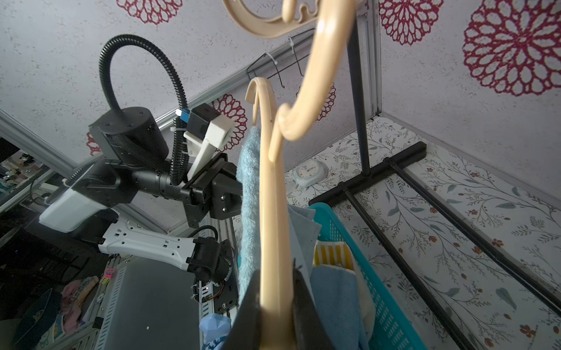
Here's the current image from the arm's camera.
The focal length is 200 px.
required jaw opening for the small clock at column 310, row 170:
4.6 inches
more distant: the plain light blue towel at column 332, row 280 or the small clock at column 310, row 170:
The small clock
